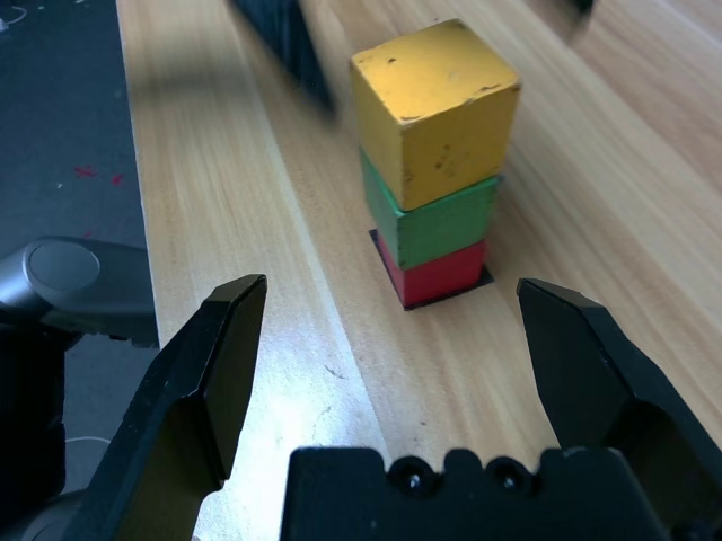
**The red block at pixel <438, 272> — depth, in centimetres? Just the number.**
20.0

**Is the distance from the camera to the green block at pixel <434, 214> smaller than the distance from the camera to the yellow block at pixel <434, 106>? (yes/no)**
No.

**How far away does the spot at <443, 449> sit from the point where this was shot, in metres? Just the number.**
0.188

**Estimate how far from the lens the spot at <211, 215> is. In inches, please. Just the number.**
10.4

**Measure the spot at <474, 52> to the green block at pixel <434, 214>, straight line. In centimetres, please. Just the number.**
5.5

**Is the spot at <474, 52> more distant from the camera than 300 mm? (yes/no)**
No.

